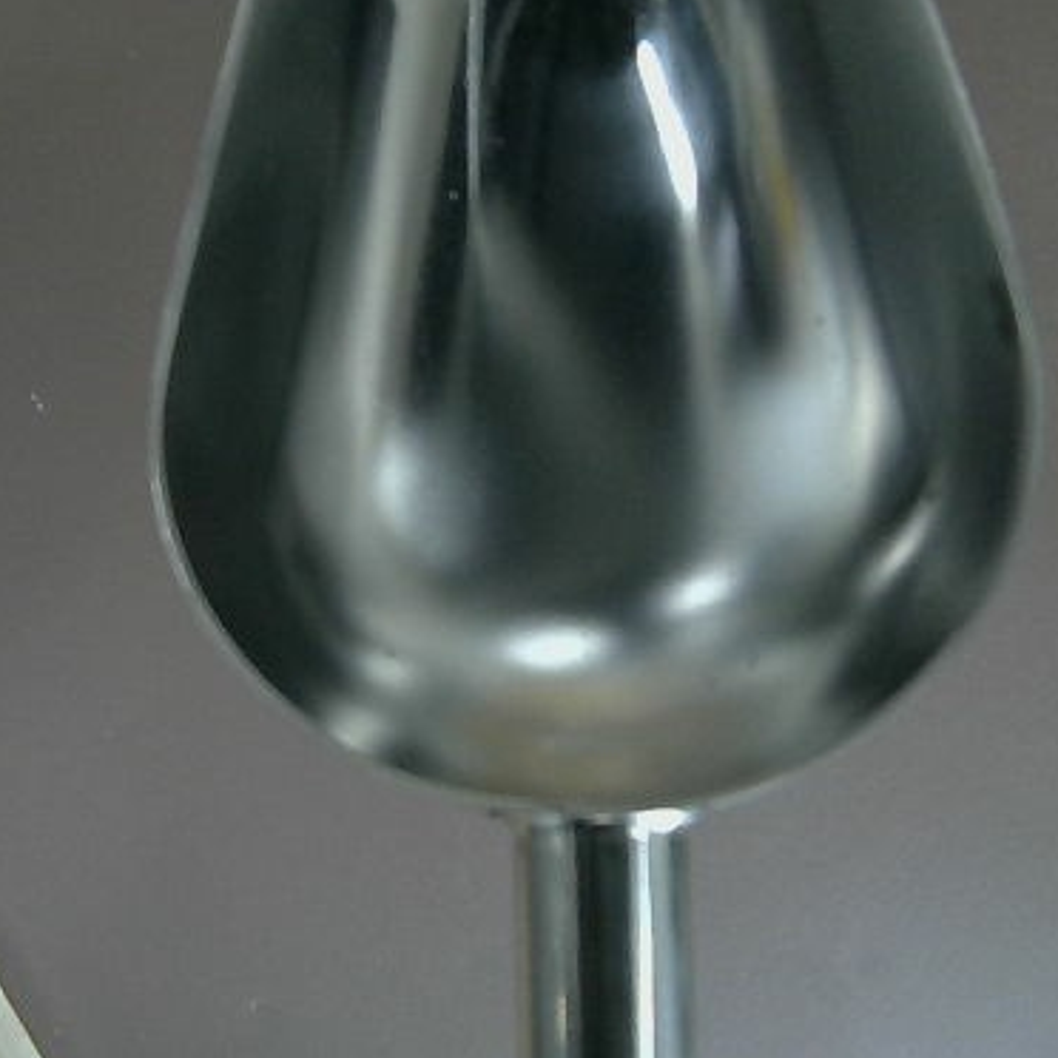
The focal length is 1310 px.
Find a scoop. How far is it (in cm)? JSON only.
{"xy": [595, 388], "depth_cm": 14.0}
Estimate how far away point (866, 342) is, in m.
0.147
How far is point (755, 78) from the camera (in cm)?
14.8
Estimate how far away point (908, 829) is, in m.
0.417
